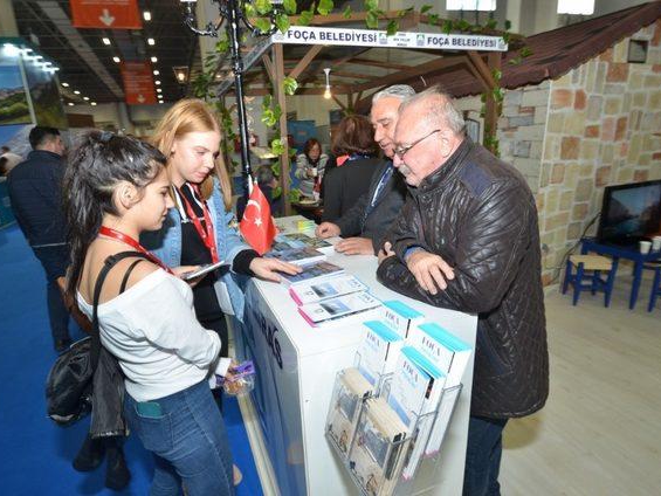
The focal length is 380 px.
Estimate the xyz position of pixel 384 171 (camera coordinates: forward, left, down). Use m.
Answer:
(2.02, -0.28, -0.41)

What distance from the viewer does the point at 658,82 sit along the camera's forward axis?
4.74 metres

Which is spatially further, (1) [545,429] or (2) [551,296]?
(2) [551,296]

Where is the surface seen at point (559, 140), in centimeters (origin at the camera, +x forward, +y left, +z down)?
(419, -249, -116)

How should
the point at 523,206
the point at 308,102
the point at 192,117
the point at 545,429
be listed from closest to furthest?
1. the point at 523,206
2. the point at 192,117
3. the point at 545,429
4. the point at 308,102

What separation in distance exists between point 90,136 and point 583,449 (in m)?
3.01

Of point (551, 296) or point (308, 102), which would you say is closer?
point (551, 296)

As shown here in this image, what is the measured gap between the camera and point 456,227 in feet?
3.87

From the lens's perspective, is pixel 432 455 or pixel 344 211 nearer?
pixel 432 455

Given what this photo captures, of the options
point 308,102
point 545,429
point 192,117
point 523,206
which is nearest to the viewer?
point 523,206

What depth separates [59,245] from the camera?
10.2 feet

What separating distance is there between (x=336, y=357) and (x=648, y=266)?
15.9ft

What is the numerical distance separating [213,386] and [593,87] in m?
4.92

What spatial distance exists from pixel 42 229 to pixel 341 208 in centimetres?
245

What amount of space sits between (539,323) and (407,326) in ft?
2.14

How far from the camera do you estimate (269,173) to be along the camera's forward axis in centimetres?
496

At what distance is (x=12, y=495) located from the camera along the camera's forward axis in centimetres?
211

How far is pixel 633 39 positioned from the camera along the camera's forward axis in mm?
4381

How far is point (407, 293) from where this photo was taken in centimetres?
126

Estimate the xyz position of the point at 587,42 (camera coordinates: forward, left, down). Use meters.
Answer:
(3.98, -2.65, -2.12)

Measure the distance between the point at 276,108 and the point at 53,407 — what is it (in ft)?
8.01

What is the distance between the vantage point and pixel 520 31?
7379mm

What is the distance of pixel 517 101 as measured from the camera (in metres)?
4.31
